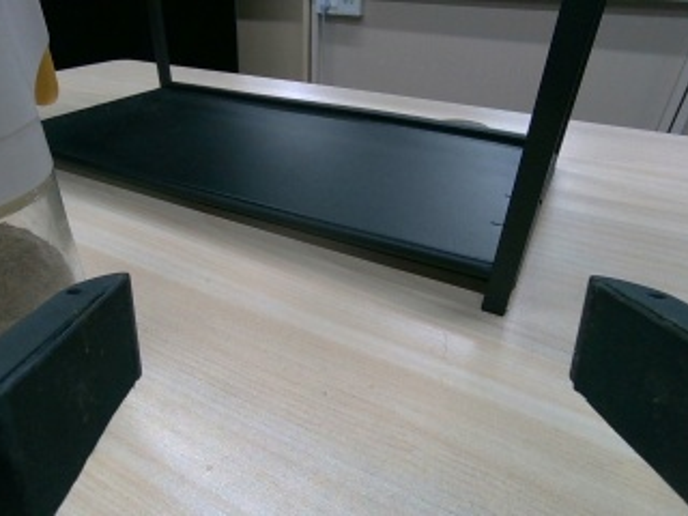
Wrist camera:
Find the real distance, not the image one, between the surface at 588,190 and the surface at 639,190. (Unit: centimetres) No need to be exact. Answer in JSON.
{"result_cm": 5}
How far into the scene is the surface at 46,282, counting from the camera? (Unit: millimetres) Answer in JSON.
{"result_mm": 165}
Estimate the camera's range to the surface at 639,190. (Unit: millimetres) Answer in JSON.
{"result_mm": 446}
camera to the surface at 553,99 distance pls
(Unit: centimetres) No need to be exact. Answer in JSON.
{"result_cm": 22}
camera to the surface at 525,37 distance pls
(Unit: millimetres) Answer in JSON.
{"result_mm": 1301}
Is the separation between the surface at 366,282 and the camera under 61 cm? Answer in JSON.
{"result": true}
